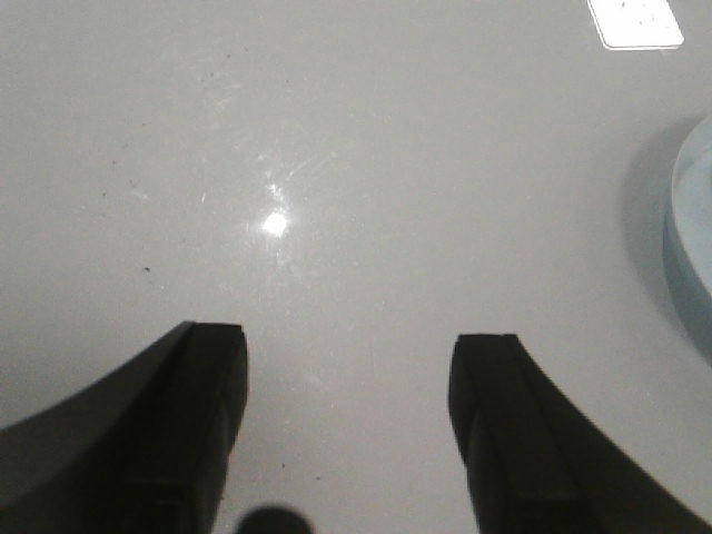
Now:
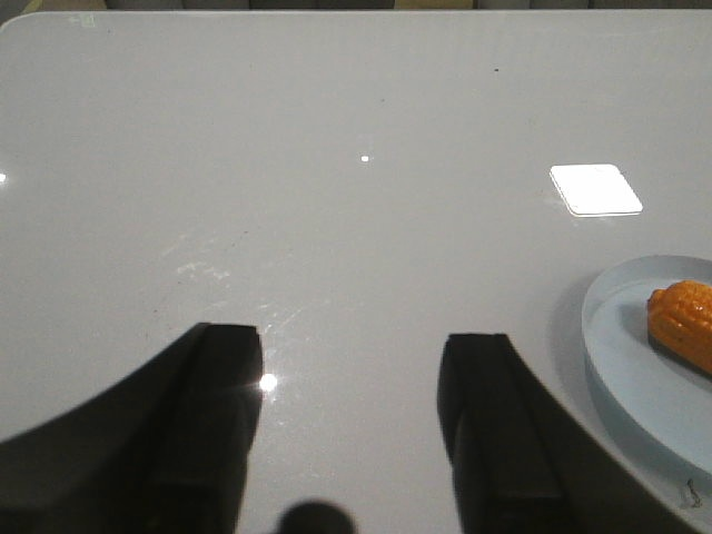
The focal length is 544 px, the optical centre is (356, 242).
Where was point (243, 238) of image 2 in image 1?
[227, 67]
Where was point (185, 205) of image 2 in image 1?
[151, 20]
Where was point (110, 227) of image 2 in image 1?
[57, 50]
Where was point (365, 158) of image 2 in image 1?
out of view
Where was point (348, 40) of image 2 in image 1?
out of view
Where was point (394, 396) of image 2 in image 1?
[420, 277]
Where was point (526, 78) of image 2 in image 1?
out of view
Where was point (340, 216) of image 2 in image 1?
[355, 39]
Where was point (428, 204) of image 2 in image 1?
[472, 23]
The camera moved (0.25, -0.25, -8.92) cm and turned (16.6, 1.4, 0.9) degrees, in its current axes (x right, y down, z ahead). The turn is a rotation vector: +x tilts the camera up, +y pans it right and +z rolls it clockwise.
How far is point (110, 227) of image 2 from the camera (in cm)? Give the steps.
Match in image 1: (57, 50)
Lens distortion: small
With the camera's turn undone = (57, 50) rotated by (-16.6, -1.4, -0.9) degrees = (55, 218)
Disparity in x = 55 - 110 = -55 px
Pixels from centre = 55 - 356 = -301 px
Depth = (focal length * move right - pixels from centre * move ahead) / disparity = (544 * 0.25 - (-301) * (-8.92)) / (-55) = (136 - 2684.92) / (-55) = -2548.92 / (-55) = 46.3 cm
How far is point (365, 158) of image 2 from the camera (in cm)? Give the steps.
Match in image 1: out of view, so can't triangulate
Depth by eye: about 54.2 cm
